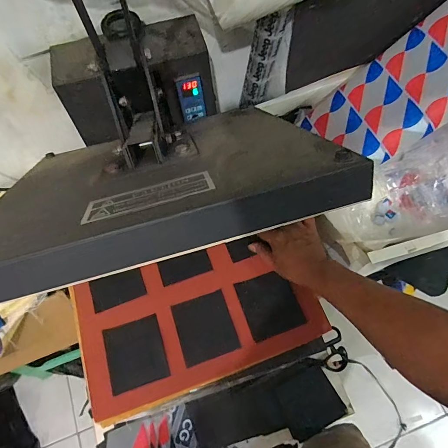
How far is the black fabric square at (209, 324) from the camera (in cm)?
54.1
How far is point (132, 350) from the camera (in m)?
0.524
